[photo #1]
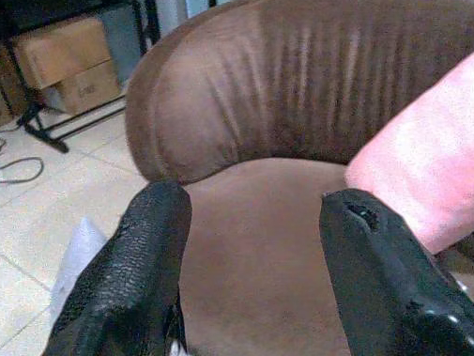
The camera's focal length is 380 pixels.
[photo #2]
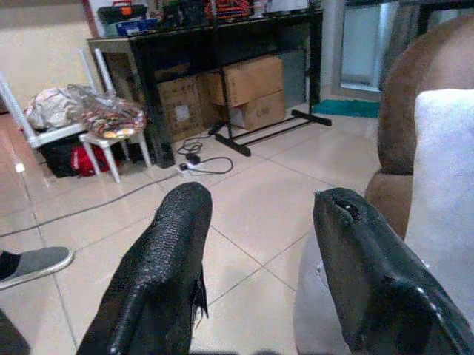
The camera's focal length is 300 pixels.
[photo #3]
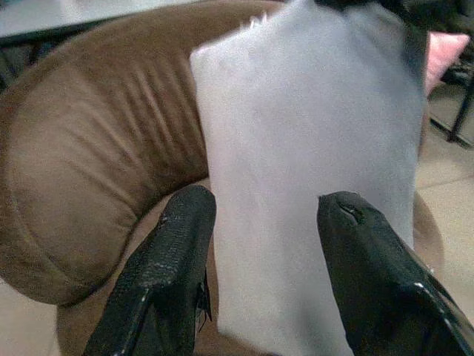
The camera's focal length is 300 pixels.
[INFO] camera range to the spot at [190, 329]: 71 mm
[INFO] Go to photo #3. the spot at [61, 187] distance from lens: 524 mm
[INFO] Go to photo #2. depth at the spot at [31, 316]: 932 mm
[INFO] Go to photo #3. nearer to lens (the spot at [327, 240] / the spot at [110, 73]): the spot at [327, 240]
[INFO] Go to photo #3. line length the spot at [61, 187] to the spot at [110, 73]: 255 mm
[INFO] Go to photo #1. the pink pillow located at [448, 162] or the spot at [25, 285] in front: the pink pillow located at [448, 162]
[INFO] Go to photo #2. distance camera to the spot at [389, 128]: 676 mm
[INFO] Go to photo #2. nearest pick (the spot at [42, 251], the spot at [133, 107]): the spot at [42, 251]
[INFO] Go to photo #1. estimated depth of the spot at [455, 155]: 536 mm
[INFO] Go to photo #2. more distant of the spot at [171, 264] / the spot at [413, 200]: the spot at [413, 200]
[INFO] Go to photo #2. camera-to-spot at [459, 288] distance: 342 mm
